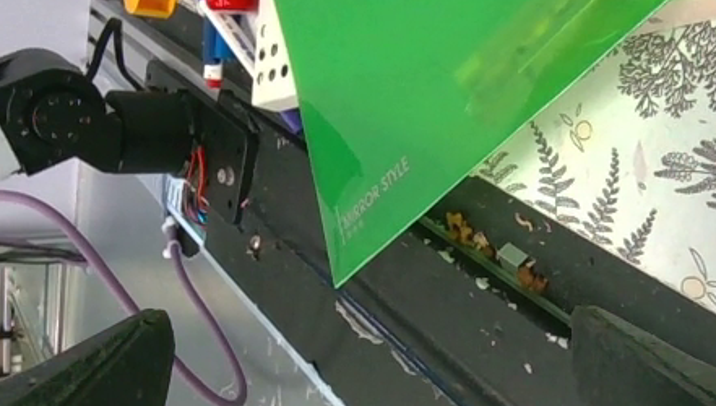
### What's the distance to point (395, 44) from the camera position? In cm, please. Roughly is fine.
Point (395, 44) sits about 33 cm away.

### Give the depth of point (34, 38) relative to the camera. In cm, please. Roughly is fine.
Somewhere near 76 cm.

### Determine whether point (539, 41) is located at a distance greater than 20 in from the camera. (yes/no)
No

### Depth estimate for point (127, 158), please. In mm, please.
I'd say 510 mm.

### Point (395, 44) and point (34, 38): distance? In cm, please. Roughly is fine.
Around 57 cm, point to point.

